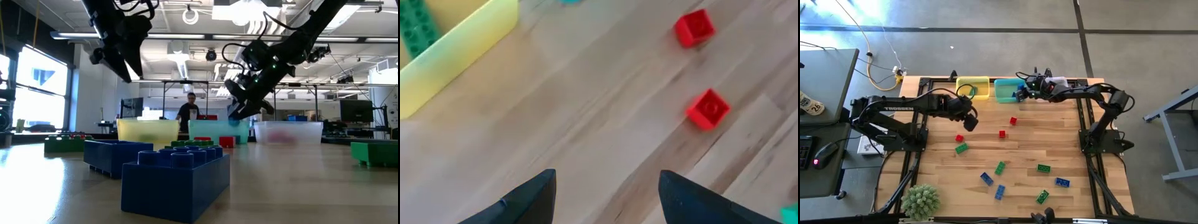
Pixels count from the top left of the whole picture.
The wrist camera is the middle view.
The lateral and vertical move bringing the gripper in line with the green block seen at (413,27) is 17.8 centimeters left and 7.6 centimeters up.
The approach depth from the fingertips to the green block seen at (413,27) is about 15.7 centimeters.
